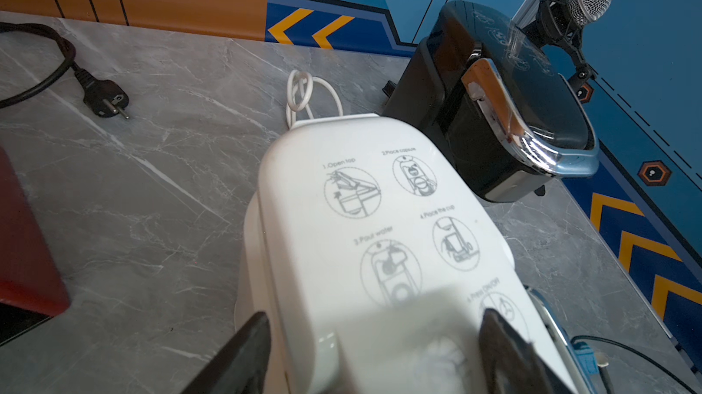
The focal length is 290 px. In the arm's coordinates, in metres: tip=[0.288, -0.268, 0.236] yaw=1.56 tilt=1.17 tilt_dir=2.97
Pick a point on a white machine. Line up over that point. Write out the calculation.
White machine: pixel (378, 258)
Spot straight below the gripper: (376, 325)
Gap right in the image ≈ -0.001 m
Gap up in the image ≈ 0.019 m
Image right, in the arm's axes = (cos(yaw), sin(yaw)) = (cos(1.56), sin(1.56)) = (0.011, 1.000)
Image up, in the arm's axes = (-sin(yaw), cos(yaw)) = (-1.000, 0.011)
Move = gap right · image right + gap up · image up = -0.001 · (0.011, 1.000) + 0.019 · (-1.000, 0.011) = (-0.019, -0.001) m
Target = tip + move = (0.288, -0.268) + (-0.019, -0.001) = (0.269, -0.269) m
Distance to move = √((-0.019)² + (-0.001)²) = 0.019 m
Lined up before moving (within 0.02 m)? 0.019 < 0.02, so yes
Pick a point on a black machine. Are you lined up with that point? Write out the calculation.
Black machine: pixel (482, 92)
Spot straight below the gripper: (376, 325)
Gap right in the image ≈ 0.097 m
Gap up in the image ≈ 0.168 m
Image right, in the arm's axes = (cos(yaw), sin(yaw)) = (cos(1.56), sin(1.56)) = (0.011, 1.000)
Image up, in the arm's axes = (-sin(yaw), cos(yaw)) = (-1.000, 0.011)
Move = gap right · image right + gap up · image up = 0.097 · (0.011, 1.000) + 0.168 · (-1.000, 0.011) = (-0.167, 0.099) m
Target = tip + move = (0.288, -0.268) + (-0.167, 0.099) = (0.121, -0.169) m
Distance to move = √((-0.167)² + 0.099²) = 0.194 m
Lined up (within 0.02 m)? 0.194 ≥ 0.02, so no
